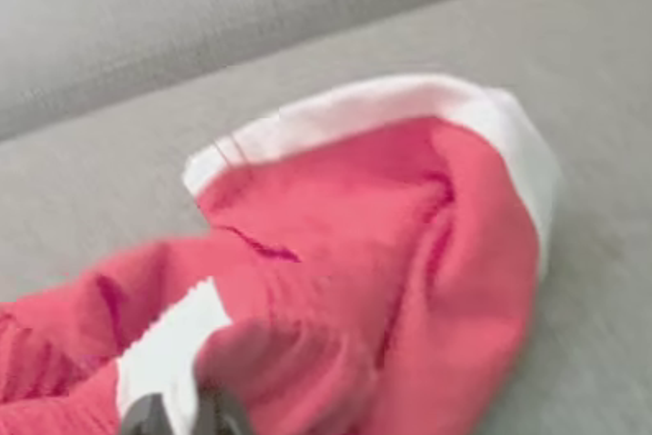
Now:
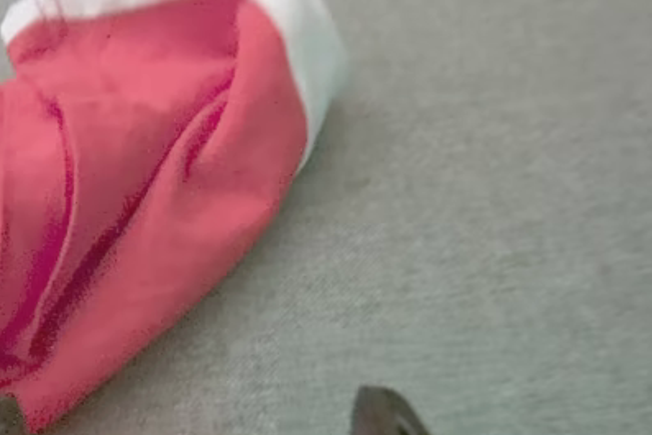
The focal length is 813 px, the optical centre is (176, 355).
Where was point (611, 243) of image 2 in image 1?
out of view
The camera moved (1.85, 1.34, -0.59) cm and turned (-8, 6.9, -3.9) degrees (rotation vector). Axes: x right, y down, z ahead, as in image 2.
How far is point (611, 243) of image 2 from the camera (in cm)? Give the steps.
Match in image 1: out of view, so can't triangulate
Depth ≈ 16.5 cm
